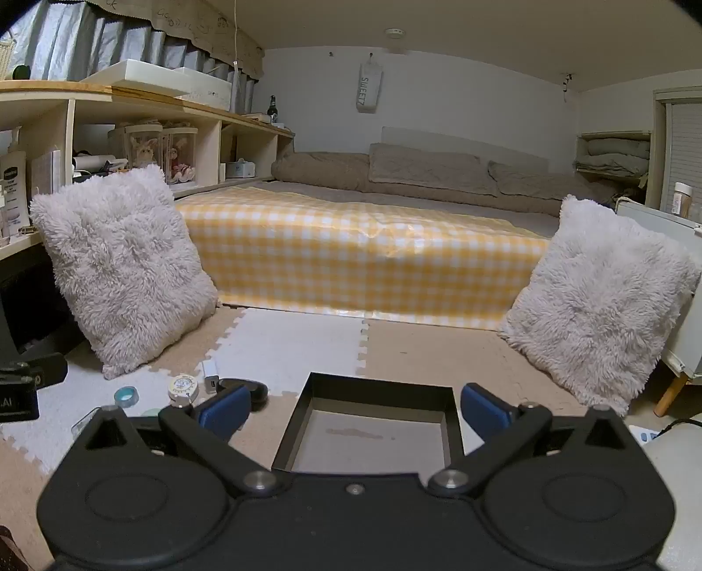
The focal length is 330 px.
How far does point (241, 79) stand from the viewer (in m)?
1.539

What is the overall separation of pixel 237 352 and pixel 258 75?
196.5 cm

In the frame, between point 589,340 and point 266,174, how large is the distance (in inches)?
66.01

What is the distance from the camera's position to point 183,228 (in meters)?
0.628

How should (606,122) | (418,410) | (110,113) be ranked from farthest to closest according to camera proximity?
1. (606,122)
2. (110,113)
3. (418,410)

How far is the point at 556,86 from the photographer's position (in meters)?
1.573

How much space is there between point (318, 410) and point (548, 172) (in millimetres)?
2084

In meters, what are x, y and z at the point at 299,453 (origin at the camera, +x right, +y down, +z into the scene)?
(-0.075, 0.189, 0.381)

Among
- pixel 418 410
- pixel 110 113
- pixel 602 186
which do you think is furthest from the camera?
pixel 602 186

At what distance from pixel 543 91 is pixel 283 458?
2.471 metres

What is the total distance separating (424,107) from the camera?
1.776 metres

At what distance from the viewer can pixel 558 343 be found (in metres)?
0.532

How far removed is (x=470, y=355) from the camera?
0.633 m

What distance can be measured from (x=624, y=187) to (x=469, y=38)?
51.86 inches

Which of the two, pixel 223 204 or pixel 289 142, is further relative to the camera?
pixel 289 142

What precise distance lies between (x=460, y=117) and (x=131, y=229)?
2.000 meters

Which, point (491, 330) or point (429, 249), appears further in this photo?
point (491, 330)

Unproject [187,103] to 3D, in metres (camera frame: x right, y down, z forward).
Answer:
(-0.508, -0.599, 0.739)

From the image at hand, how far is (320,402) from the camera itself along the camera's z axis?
0.458 meters

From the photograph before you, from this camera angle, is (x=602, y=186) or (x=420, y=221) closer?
(x=420, y=221)

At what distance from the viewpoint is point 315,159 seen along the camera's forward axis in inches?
67.72

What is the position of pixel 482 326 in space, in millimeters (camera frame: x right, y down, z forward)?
(296, 51, 737)

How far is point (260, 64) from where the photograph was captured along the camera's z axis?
168.3 cm
